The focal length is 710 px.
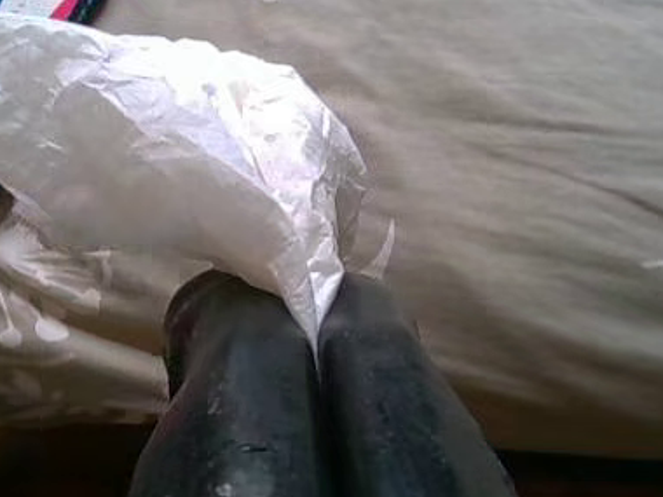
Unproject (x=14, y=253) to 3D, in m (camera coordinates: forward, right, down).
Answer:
(0.259, -0.122, 0.002)

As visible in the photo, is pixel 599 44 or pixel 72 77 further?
pixel 599 44

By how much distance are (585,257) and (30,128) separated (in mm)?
241

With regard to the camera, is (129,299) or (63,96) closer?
(63,96)

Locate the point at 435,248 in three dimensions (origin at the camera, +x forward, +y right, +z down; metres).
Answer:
(0.278, 0.039, 0.000)

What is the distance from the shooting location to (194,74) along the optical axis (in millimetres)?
92

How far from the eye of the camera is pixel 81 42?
0.09 metres

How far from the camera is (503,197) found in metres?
0.28

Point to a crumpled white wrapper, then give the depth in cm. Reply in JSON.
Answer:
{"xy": [109, 115], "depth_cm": 8.7}

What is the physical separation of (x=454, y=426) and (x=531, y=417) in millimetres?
261

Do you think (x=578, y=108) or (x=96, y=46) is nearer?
(x=96, y=46)

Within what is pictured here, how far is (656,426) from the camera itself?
310mm

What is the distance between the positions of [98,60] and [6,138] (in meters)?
0.02

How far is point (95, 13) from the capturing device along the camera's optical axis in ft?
0.91

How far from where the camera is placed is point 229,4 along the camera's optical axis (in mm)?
286

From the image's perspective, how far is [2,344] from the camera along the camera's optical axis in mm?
263

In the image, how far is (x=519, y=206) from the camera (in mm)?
285

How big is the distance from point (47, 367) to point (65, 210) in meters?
0.20
